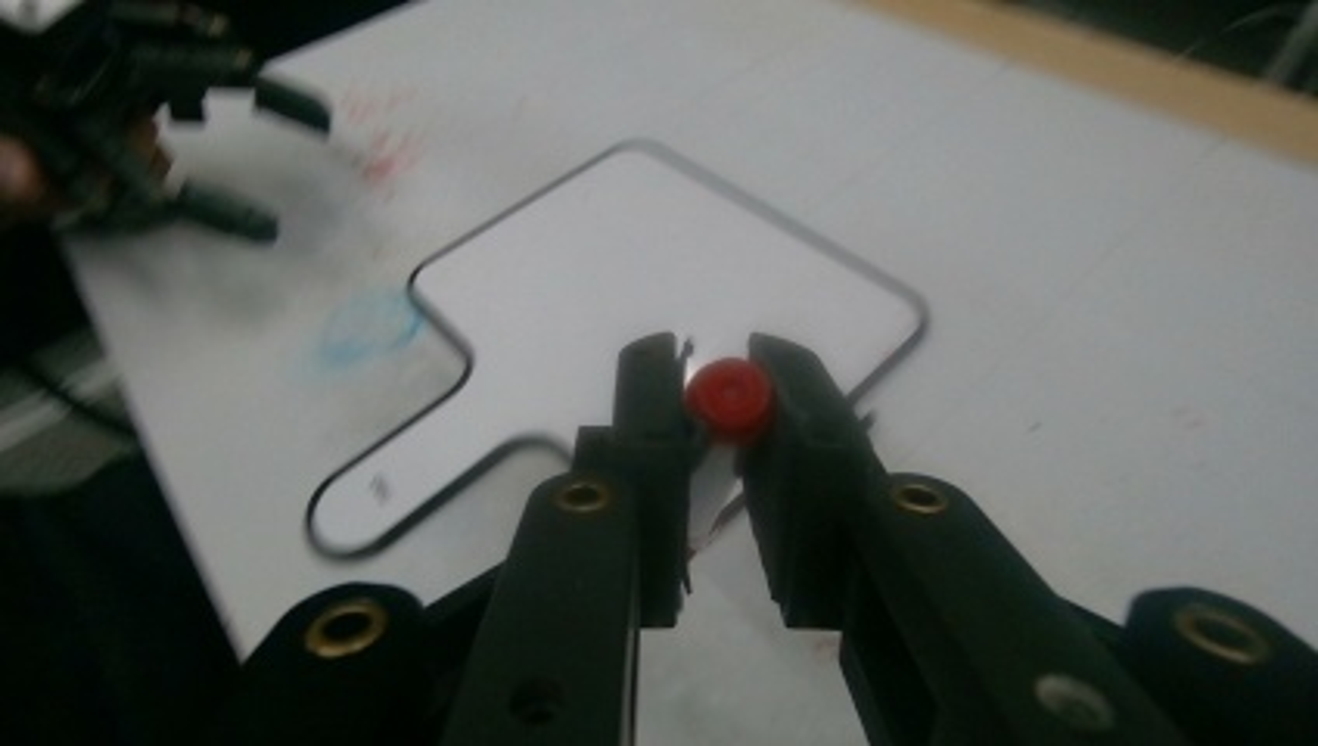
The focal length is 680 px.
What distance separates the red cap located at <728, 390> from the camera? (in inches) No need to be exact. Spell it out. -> Four inches
